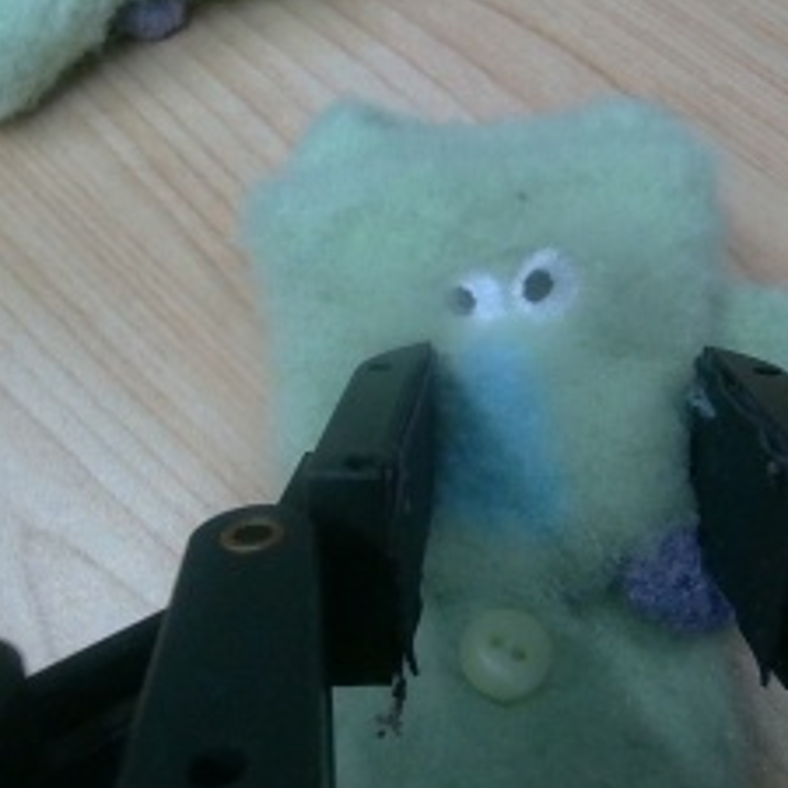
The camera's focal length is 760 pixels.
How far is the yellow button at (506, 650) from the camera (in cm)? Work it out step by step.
Physical size ≈ 1.1 cm
Edges: (506, 611), (506, 702)
Apparent size = 702 − 611 = 91 px
Distance from the camera = focal length × physical size ÷ apparent size = 760 × 1.1 ÷ 91 = 9.2 cm
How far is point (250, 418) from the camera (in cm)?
12.2
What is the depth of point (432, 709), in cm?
8.5
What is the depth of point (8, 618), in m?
0.11
